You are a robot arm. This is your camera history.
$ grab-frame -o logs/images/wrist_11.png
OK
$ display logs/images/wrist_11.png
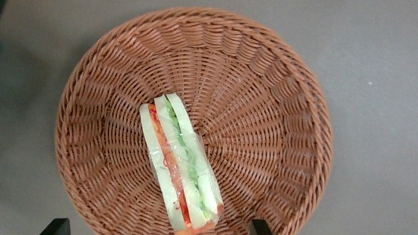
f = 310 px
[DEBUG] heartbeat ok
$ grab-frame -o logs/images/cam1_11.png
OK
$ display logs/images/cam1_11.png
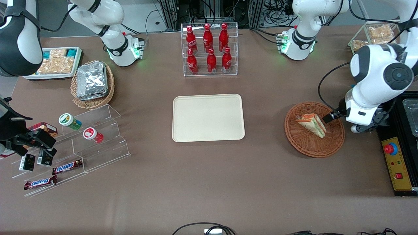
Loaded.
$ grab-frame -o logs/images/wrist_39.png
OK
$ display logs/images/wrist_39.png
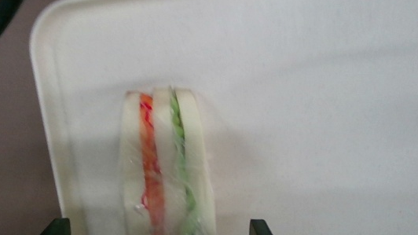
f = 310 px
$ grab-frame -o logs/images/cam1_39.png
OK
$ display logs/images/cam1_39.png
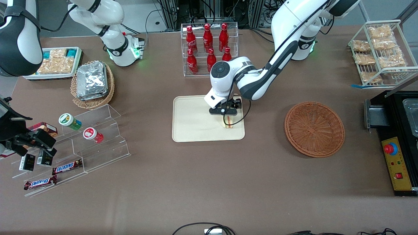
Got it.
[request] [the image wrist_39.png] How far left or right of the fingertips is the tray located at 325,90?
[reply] 10.6 centimeters to the right
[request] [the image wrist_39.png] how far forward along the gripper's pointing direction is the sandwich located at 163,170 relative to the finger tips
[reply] 0.7 centimeters
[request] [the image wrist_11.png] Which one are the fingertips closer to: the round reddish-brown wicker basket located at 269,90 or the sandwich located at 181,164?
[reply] The sandwich
